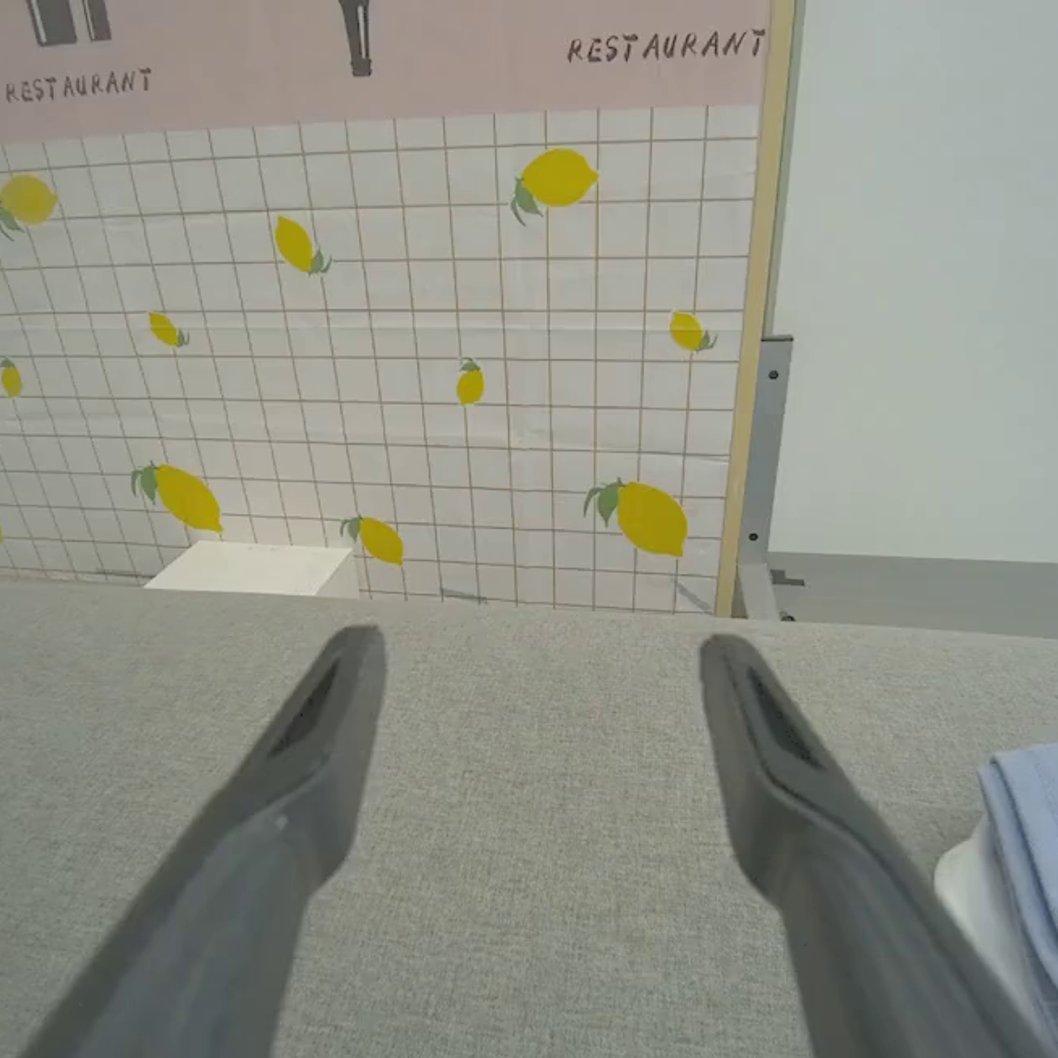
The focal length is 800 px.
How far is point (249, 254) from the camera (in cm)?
87.2
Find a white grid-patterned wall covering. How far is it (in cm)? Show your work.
Pixel: (293, 406)
Endpoints: (234, 130), (234, 539)
Size in the image = 539 - 130 = 409 px
Actual size: about 48.3 cm
Distance from the camera = focal length * actual size / size in the image = 800 * 48.3 / 409 = 94.5 cm
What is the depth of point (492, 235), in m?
0.816
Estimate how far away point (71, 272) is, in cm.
92.0
